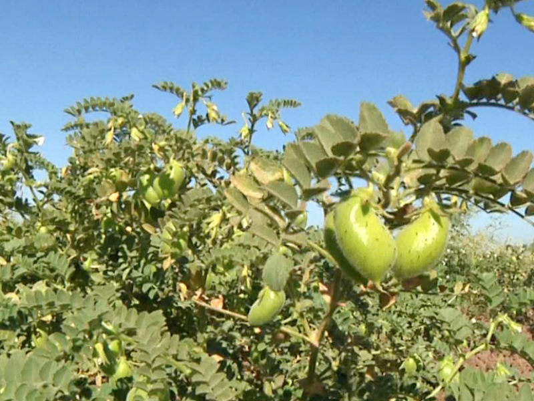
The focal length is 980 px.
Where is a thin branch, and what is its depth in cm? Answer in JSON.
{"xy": [324, 326], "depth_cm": 29.0}
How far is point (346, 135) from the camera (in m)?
0.24
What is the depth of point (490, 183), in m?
0.26
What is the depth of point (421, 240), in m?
0.24
